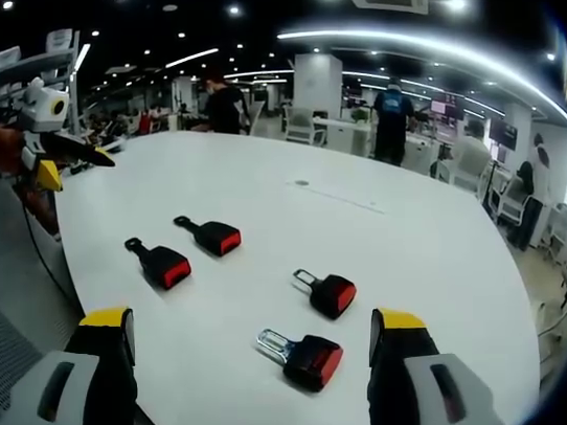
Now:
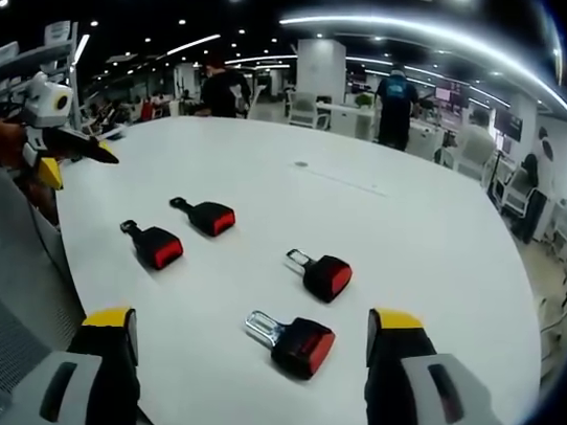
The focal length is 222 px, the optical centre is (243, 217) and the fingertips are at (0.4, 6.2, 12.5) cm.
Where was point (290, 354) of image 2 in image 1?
[302, 369]
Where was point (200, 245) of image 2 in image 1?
[207, 265]
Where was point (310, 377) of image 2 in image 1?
[320, 389]
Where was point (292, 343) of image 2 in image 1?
[303, 359]
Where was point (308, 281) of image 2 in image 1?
[314, 299]
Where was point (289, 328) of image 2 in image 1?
[299, 345]
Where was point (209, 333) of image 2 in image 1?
[221, 351]
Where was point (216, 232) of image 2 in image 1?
[222, 252]
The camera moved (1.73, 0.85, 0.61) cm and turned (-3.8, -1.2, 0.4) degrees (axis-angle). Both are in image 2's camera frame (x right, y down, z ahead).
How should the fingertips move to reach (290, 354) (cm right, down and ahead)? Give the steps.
Same point in image 1: (302, 369)
Lens distortion: too large to triangulate
Estimated depth ≈ 16.2 cm
Right of the camera ≈ 4.0 cm
Down from the camera ≈ 11.8 cm
Offset = (right, down, depth) - fingertips = (4.0, 11.8, 16.2) - (0.4, 6.2, 12.5) = (3.6, 5.6, 3.7) cm
Between the fingers? no
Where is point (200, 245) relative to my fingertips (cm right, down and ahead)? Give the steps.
Same point in image 1: (207, 265)
Lens distortion: too large to triangulate
Estimated depth ≈ 33.8 cm
Right of the camera ≈ -6.7 cm
Down from the camera ≈ 4.3 cm
Offset = (right, down, depth) - fingertips = (-6.7, 4.3, 33.8) - (0.4, 6.2, 12.5) = (-7.1, -1.9, 21.3) cm
Between the fingers? no
